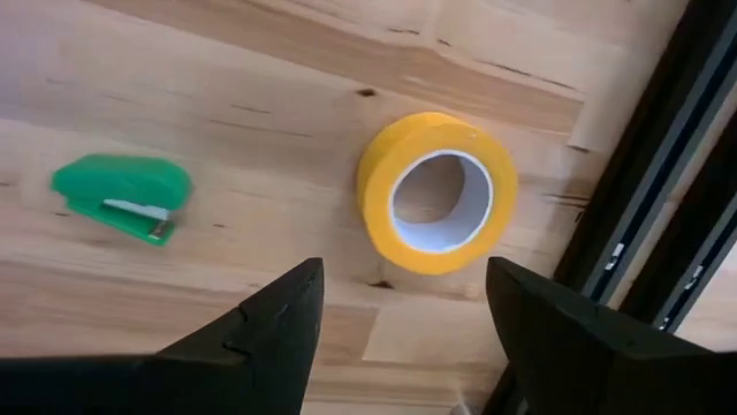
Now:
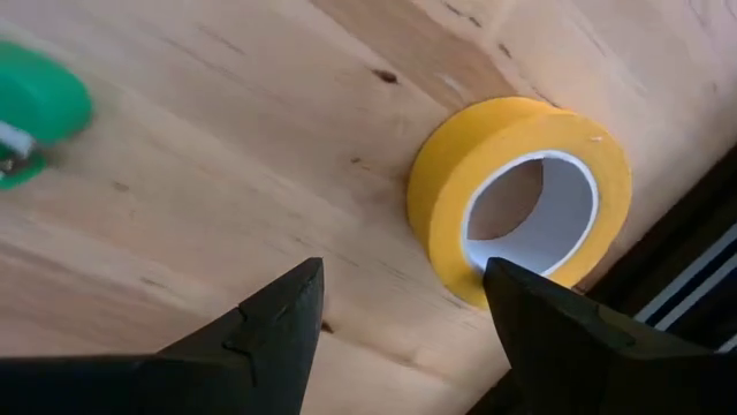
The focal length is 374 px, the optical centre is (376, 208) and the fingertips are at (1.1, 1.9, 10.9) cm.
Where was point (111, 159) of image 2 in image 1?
[210, 210]
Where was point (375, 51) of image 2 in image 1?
[354, 79]
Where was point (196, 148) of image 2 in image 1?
[257, 184]
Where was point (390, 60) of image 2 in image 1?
[366, 81]
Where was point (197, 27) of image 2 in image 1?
[233, 106]
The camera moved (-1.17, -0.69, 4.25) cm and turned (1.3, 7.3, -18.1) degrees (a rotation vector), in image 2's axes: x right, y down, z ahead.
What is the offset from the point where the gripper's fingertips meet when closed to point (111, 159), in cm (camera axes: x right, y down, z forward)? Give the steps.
Match in image 1: (210, 210)
Lens distortion: small
Without the rotation = (210, 210) rotated by (-1.3, -7.3, 18.1) degrees = (157, 156)
Parallax in x = 157 - 111 = 46 px
Pixels from centre = 157 - 376 = -219 px
Depth = (focal length * move right - pixels from centre * move ahead) / parallax = (374 * (-1.17) - (-219) * 4.25) / 46 = (-437.58 - (-930.75)) / 46 = 493.17 / 46 = 10.7 cm
Right of the camera = (x - centre x) * depth / focal length = (111 - 376) * 10.7 / 374 = -7.6 cm
Down from the camera = (y - centre y) * depth / focal length = (159 - 208) * 10.7 / 374 = -1.4 cm
From the fingertips = (right, down, depth) - fingertips = (-7.6, -1.4, 10.7) - (1.1, 1.9, 10.9) = (-8.7, -3.3, -0.2) cm
Between the fingers? no
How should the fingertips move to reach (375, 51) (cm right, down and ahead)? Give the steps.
Match in image 1: (354, 79)
Lens distortion: small
Without the rotation = (354, 79) rotated by (-1.3, -7.3, 18.1) degrees = (347, 79)
Parallax in x = 347 - 375 = -28 px
Pixels from centre = 347 - 376 = -29 px
Depth = (focal length * move right - pixels from centre * move ahead) / parallax = (374 * (-1.17) - (-29) * 4.25) / (-28) = (-437.58 - (-123.25)) / (-28) = -314.33 / (-28) = 11.2 cm
Right of the camera = (x - centre x) * depth / focal length = (375 - 376) * 11.2 / 374 = 0.0 cm
Down from the camera = (y - centre y) * depth / focal length = (51 - 208) * 11.2 / 374 = -4.7 cm
From the fingertips = (right, down, depth) - fingertips = (0.0, -4.7, 11.2) - (1.1, 1.9, 10.9) = (-1.1, -6.6, 0.3) cm
Between the fingers? no
